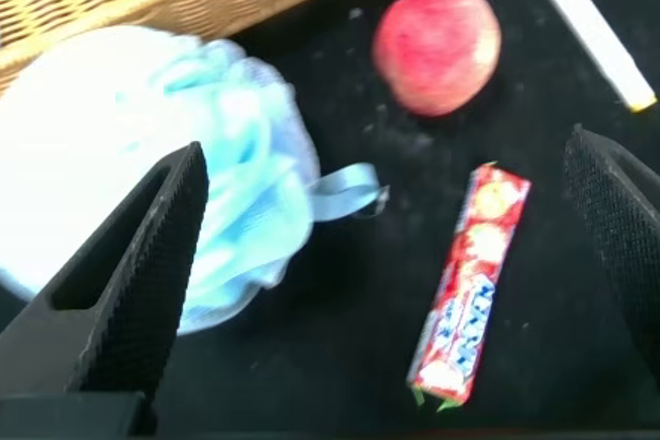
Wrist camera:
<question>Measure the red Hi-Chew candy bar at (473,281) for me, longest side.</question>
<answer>Roughly 12.7cm.</answer>
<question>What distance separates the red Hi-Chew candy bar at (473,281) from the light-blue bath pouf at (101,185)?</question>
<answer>~18.7cm</answer>
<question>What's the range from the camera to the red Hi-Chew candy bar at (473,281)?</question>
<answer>It's about 26.0cm away.</answer>
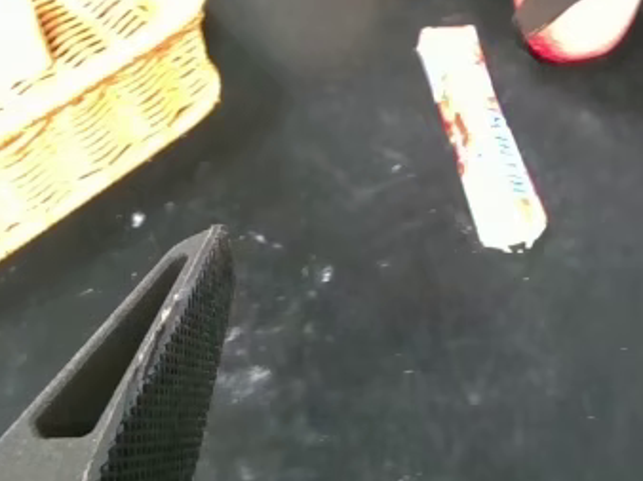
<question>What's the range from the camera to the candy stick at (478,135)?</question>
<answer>It's about 30.7cm away.</answer>
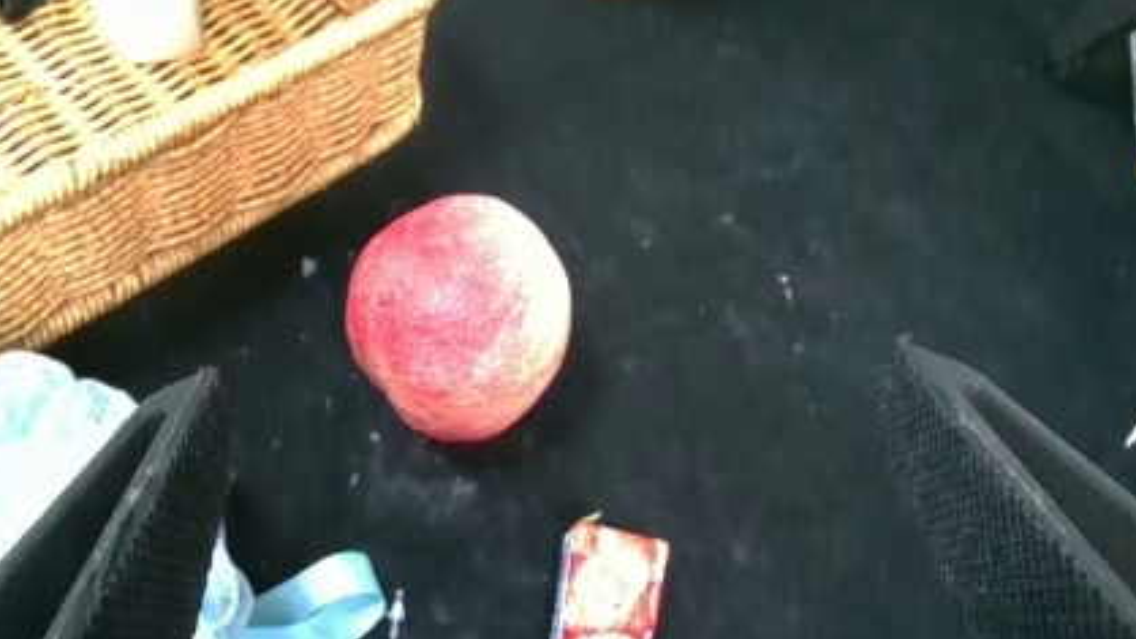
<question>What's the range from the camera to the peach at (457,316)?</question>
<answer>It's about 23.3cm away.</answer>
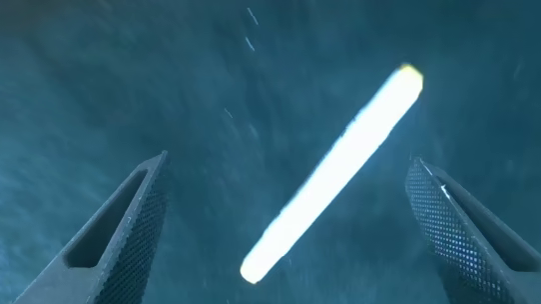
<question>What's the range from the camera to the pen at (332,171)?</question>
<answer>It's about 18.1cm away.</answer>
